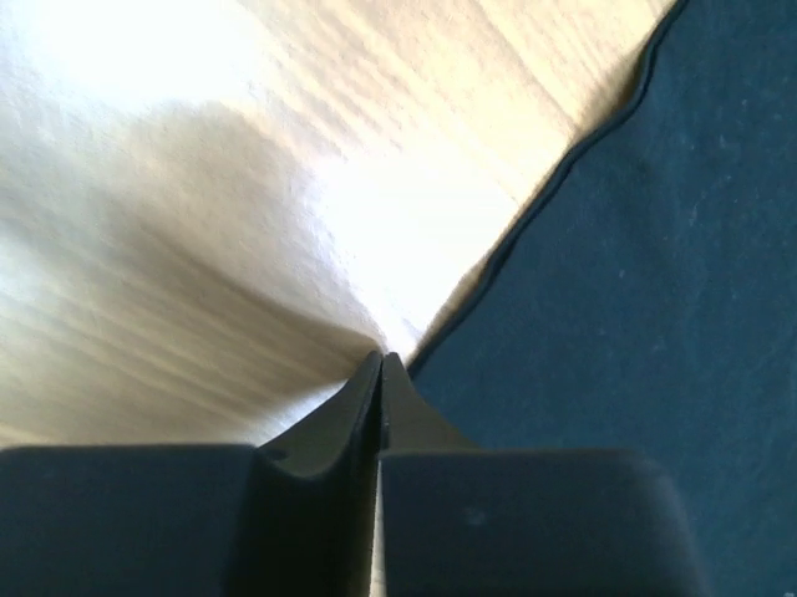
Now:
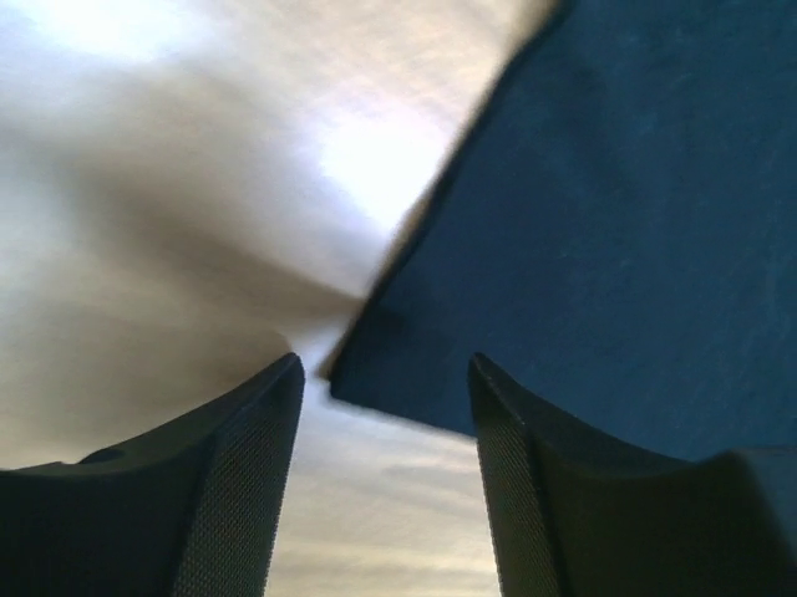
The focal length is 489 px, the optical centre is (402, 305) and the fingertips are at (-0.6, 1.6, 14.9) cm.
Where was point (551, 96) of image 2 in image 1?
[606, 184]
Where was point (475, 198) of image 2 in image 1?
[526, 272]
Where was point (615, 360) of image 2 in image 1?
[640, 443]
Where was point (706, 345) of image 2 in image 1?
[728, 437]
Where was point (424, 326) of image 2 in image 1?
[462, 392]
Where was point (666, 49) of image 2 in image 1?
[711, 152]
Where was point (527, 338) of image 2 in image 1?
[558, 413]
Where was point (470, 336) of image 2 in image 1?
[505, 405]
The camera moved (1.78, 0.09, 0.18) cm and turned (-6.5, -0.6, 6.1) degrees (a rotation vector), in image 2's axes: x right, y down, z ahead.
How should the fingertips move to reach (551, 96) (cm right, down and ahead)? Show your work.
Match in image 1: (606, 184)
Lens distortion: small
With the camera's turn undone = (606, 184) rotated by (6.5, 0.6, -6.1) degrees = (602, 100)
Parallax in x = 602 - 551 = 51 px
Pixels from centre = 602 - 402 = 200 px
Depth = (focal length × move right - pixels from centre × move ahead) / parallax = (489 × 1.78 - 200 × 0.18) / 51 = (870.42 - 36) / 51 = 834.42 / 51 = 16.4 cm
Right of the camera = (x - centre x) × depth / focal length = (551 - 402) × 16.4 / 489 = 5.0 cm
Down from the camera = (y - centre y) × depth / focal length = (96 - 305) × 16.4 / 489 = -7.0 cm
From the fingertips = (right, down, depth) - fingertips = (5.0, -7.0, 16.4) - (-0.6, 1.6, 14.9) = (5.6, -8.6, 1.5) cm
Would the fingertips close on that exact spot? no
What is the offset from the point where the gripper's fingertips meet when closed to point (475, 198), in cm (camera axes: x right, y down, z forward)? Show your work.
Match in image 1: (526, 272)
Lens distortion: small
With the camera's turn undone = (526, 272) rotated by (6.5, 0.6, -6.1) degrees = (526, 202)
Parallax in x = 526 - 475 = 51 px
Pixels from centre = 526 - 402 = 124 px
Depth = (focal length × move right - pixels from centre × move ahead) / parallax = (489 × 1.78 - 124 × 0.18) / 51 = (870.42 - 22.32) / 51 = 848.1 / 51 = 16.6 cm
Right of the camera = (x - centre x) × depth / focal length = (475 - 402) × 16.6 / 489 = 2.5 cm
Down from the camera = (y - centre y) × depth / focal length = (198 - 305) × 16.6 / 489 = -3.6 cm
From the fingertips = (right, down, depth) - fingertips = (2.5, -3.6, 16.6) - (-0.6, 1.6, 14.9) = (3.1, -5.2, 1.7) cm
Would the fingertips close on that exact spot? no
